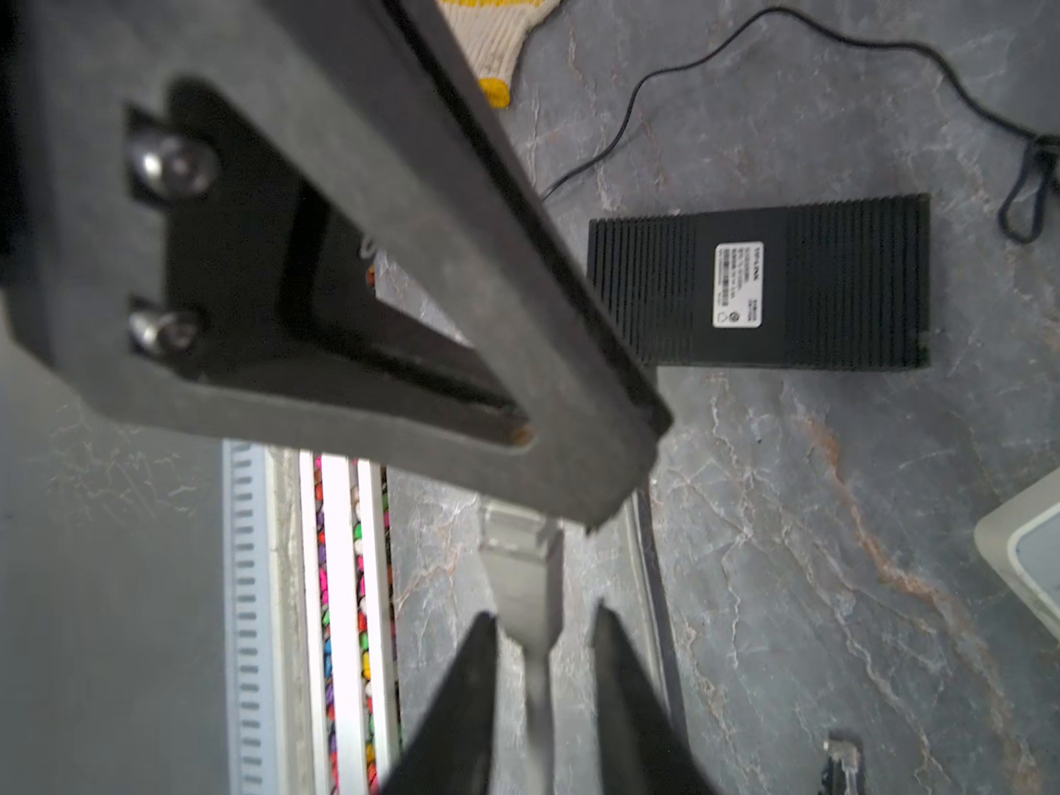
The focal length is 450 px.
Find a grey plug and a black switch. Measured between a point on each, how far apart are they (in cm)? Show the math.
Grey plug: at (521, 572), depth ≈ 7.8 cm
Black switch: at (760, 282), depth ≈ 19.8 cm
Difference across the image ≈ 12.3 cm
Depth difference = 19.8 - 7.8 = 12.0 cm
Straight-line distance = sqrt(difference across the image^2 + depth difference^2) = sqrt(12.3^2 + 12.0^2) = 17.2 cm
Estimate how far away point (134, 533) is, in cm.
35.4
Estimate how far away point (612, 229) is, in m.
0.222
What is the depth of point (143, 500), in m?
0.353
